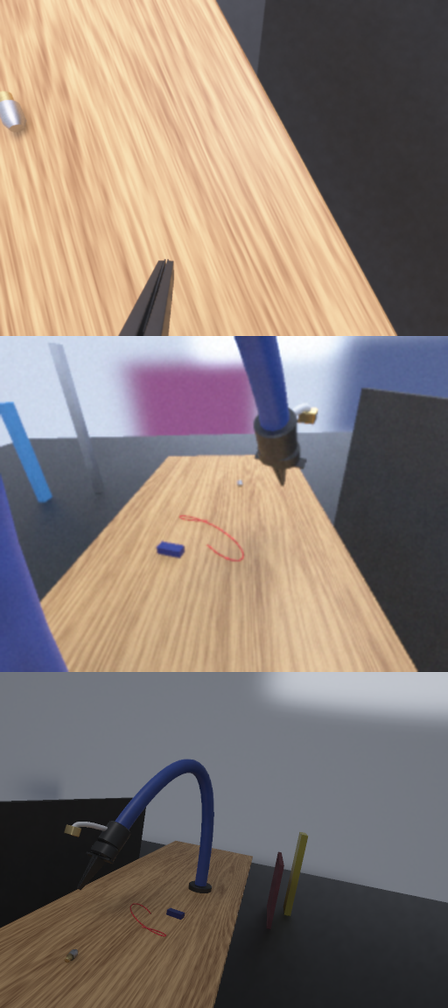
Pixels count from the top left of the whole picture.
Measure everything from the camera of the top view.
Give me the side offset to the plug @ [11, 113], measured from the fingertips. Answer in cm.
15.1 cm to the left
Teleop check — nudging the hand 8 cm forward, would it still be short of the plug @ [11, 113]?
Yes
